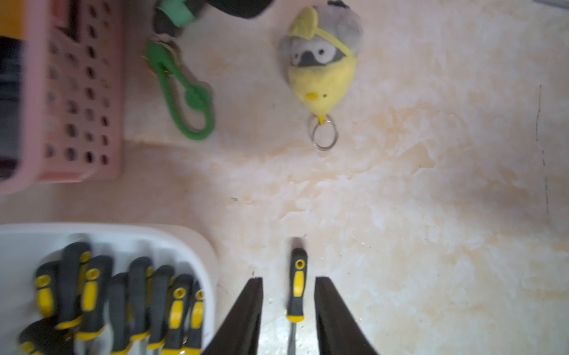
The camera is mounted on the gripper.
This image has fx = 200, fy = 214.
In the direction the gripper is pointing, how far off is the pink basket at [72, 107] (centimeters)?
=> I'd say 7.5 cm.
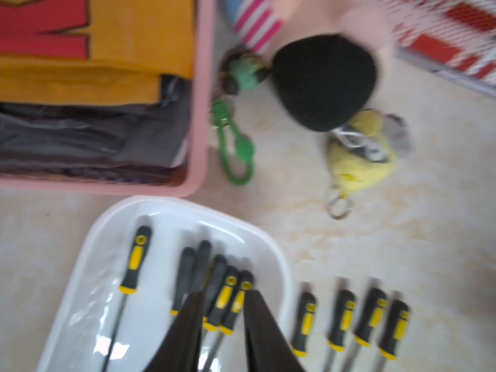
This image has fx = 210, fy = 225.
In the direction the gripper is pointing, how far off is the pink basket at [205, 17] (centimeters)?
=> I'd say 12.4 cm.
